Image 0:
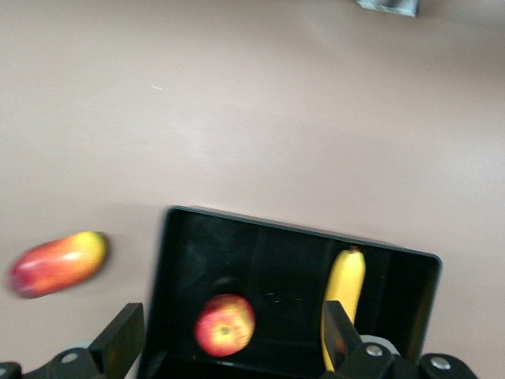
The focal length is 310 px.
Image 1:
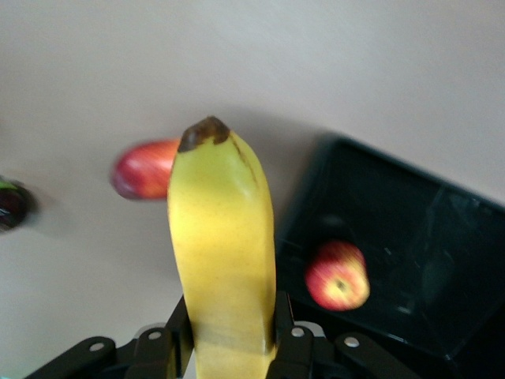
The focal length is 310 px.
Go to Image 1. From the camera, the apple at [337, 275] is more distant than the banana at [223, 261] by 0.21 meters.
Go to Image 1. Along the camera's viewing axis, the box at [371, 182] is 0.35 meters out.
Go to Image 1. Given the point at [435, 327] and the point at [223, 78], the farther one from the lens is the point at [435, 327].
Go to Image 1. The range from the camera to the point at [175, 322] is 0.13 meters.
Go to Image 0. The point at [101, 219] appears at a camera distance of 0.43 meters.
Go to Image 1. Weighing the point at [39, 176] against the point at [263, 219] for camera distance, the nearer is the point at [263, 219].
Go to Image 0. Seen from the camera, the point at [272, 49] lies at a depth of 0.42 meters.
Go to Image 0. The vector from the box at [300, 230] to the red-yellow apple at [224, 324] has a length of 0.15 meters.
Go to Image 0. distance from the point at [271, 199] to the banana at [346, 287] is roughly 0.15 meters
